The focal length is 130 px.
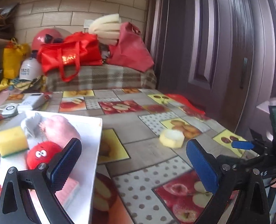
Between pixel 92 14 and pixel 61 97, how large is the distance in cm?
80.6

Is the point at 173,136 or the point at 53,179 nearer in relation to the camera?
the point at 53,179

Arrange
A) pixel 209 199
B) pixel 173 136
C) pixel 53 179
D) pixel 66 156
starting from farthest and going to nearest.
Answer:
pixel 173 136
pixel 209 199
pixel 66 156
pixel 53 179

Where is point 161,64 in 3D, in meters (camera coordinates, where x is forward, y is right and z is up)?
(0.849, 0.172, 0.340)

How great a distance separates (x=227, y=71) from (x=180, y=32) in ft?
1.58

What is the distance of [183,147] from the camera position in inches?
11.69

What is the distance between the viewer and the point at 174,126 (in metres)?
0.40

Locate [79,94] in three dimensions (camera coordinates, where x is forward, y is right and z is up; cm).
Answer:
(54.8, -27.4, 8.0)

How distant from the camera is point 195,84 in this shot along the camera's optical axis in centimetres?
81.0

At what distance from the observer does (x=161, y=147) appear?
0.29 metres

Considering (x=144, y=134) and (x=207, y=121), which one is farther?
(x=207, y=121)

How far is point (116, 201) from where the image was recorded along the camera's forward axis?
152 millimetres

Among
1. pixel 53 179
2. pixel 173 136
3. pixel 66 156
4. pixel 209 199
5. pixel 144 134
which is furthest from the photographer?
pixel 144 134

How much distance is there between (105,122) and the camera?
36.4 centimetres

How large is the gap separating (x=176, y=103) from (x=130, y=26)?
1.894 ft

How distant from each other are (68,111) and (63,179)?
37.2cm

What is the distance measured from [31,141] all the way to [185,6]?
1.24 metres

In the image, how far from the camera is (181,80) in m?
0.91

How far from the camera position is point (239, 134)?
478 mm

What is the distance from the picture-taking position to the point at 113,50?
797mm

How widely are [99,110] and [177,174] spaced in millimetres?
324

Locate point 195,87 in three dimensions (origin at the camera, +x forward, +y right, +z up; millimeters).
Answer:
(812, 401, 165)

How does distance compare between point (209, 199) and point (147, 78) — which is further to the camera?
point (147, 78)
